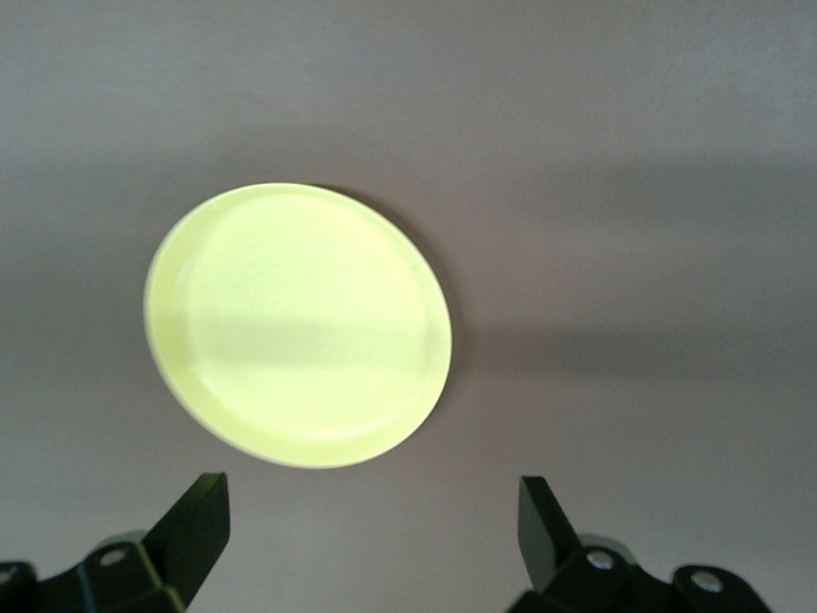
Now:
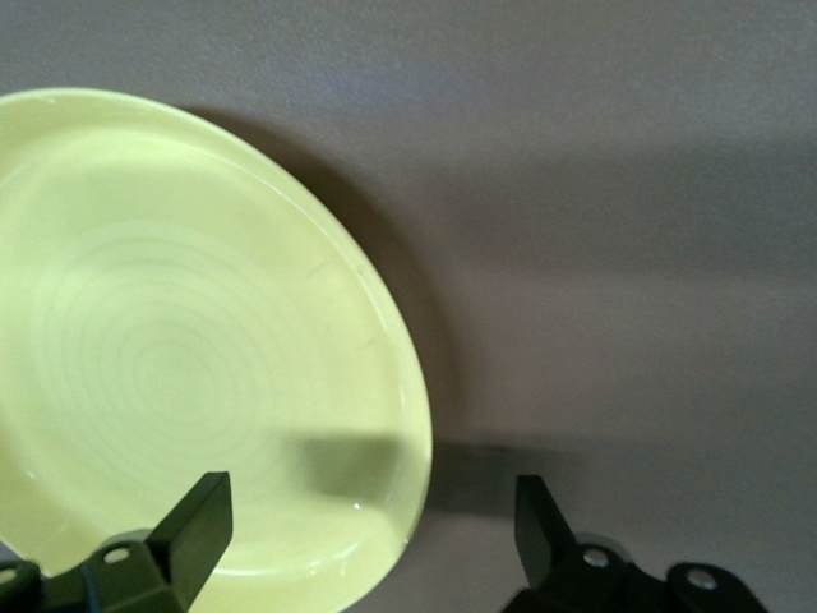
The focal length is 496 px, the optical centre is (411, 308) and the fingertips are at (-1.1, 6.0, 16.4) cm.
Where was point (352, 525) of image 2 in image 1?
[415, 385]
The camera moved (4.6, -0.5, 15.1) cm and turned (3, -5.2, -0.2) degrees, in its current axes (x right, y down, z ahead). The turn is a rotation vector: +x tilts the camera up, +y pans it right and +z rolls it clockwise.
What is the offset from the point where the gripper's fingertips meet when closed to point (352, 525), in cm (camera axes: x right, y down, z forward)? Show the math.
In image 1: (415, 385)
Lens distortion: small
Corrected for the turn = (415, 385) rotated by (-3, 5.2, 0.2) degrees = (460, 412)
Parallax in y = 412 - 525 = -113 px
Pixels from centre = 412 - 308 = 104 px
Depth = (focal length * move down - pixels from centre * move ahead) / parallax = (496 * (-0.5) - 104 * 15.1) / (-113) = (-248 - 1570.4) / (-113) = -1818.4 / (-113) = 16.1 cm
Right of the camera = (x - centre x) * depth / focal length = (352 - 411) * 16.1 / 496 = -1.9 cm
Down from the camera = (y - centre y) * depth / focal length = (525 - 308) * 16.1 / 496 = 7.0 cm
From the fingertips = (right, down, depth) - fingertips = (-1.9, 7.0, 16.1) - (-1.1, 6.0, 16.4) = (-0.8, 1.0, -0.3) cm
Between the fingers? maybe
